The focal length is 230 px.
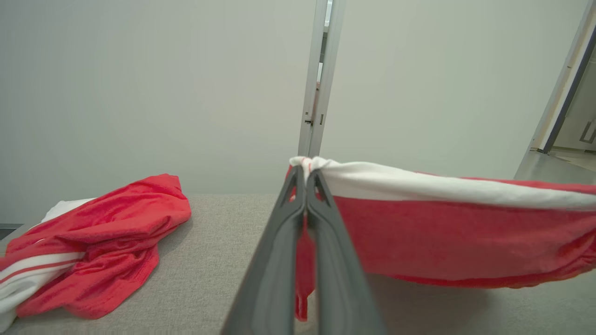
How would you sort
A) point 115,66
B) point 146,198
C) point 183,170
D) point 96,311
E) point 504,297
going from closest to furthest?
point 96,311
point 504,297
point 146,198
point 115,66
point 183,170

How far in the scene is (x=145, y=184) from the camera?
38.9 centimetres

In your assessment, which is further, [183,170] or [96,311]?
[183,170]

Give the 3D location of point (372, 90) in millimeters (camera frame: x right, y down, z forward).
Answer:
(247, -225, 745)

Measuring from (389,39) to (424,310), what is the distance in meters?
0.715

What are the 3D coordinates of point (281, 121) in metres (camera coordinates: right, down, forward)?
(-0.051, -0.120, 0.723)

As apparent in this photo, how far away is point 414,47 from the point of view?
0.719 meters

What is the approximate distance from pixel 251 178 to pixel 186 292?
530mm

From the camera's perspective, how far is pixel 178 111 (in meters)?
0.655

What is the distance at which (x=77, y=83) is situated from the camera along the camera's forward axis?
579mm

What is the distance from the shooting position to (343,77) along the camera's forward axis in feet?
2.335

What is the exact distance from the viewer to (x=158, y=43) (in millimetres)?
585

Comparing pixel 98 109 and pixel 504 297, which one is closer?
pixel 504 297

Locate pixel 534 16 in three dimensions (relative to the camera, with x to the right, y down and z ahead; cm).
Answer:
(85.2, -51.1, 75.9)

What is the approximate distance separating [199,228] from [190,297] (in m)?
0.119

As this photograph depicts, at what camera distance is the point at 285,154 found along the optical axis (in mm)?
755

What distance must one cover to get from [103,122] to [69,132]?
102mm

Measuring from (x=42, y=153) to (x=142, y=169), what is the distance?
275 millimetres

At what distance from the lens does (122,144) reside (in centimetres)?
65.6

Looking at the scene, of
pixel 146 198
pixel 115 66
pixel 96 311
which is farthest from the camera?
pixel 115 66

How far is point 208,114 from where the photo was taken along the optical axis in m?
0.674

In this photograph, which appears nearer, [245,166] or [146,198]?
[146,198]

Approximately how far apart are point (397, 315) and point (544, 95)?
3.902 ft
